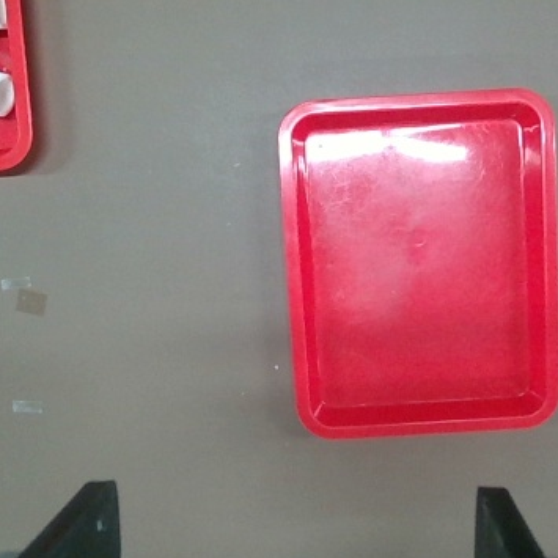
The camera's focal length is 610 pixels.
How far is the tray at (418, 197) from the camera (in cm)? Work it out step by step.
Actual size ≈ 33.1 cm
Edge pixels: (414, 96), (433, 432)
Size in pixels = √((433 − 414)² + (432 − 96)²) = 337 px
Distance = focal length × actual size / size in pixels = 610 × 33.1 / 337 = 59.9 cm
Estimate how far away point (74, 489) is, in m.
0.652
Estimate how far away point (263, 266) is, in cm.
62.4
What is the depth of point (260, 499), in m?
0.652
